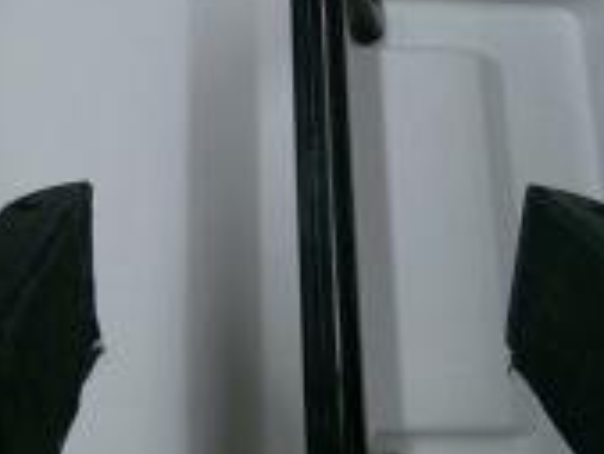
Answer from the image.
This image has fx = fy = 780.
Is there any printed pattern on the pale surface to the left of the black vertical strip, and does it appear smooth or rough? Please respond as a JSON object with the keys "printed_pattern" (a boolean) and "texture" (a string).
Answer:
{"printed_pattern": false, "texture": "smooth"}
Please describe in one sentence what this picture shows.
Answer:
The picture shows a close view of smooth, pale surfaces divided by a glossy black vertical strip, with the dark fingers of a gripper visible at the left and right edges.
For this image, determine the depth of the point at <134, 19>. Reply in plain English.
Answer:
Maybe 0.159 m.
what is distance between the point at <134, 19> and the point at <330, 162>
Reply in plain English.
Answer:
approx 0.063 m
